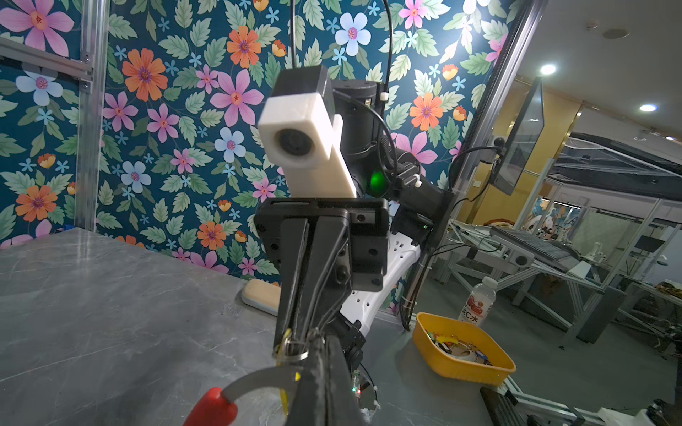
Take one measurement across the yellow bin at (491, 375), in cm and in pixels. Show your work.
True size ~ 25.9 cm
Opposite edges: (413, 340), (513, 362)
Size in the image = sqrt((513 - 413)**2 + (362 - 340)**2) = 102 px
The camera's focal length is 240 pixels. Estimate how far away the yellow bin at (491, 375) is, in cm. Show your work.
Distance from the camera = focal length * true size / size in the image = 240 * 25.9 / 102 = 60.9 cm
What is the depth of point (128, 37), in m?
0.616
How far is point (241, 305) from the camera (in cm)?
59.8
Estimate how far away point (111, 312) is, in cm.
47.0
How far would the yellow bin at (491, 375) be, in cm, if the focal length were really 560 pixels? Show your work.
Distance from the camera = focal length * true size / size in the image = 560 * 25.9 / 102 = 142.2 cm
